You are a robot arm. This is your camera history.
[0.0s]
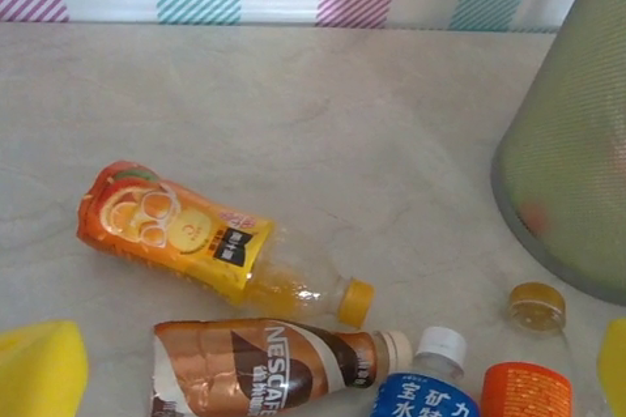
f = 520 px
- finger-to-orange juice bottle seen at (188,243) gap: 259mm
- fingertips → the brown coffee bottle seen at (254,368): 216mm
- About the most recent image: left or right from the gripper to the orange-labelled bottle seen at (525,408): right
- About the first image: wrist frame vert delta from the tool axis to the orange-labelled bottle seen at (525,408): 193mm down
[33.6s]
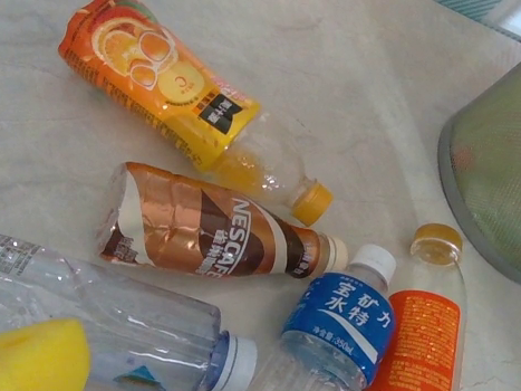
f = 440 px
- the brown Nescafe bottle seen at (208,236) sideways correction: 53mm left
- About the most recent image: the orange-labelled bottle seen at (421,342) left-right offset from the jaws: 77mm right
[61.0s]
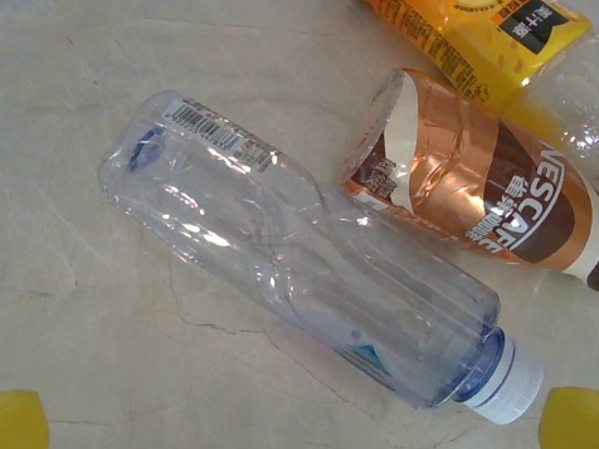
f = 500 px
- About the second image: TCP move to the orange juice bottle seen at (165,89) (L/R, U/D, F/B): 86mm left / 0mm up / 203mm forward
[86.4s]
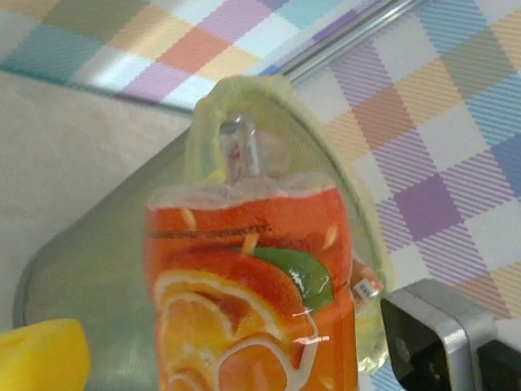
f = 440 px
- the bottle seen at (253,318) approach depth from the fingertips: 19mm
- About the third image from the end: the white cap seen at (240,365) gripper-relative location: 35mm left / 126mm down / 102mm forward
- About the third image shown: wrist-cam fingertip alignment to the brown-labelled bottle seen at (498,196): 80mm right / 1mm up
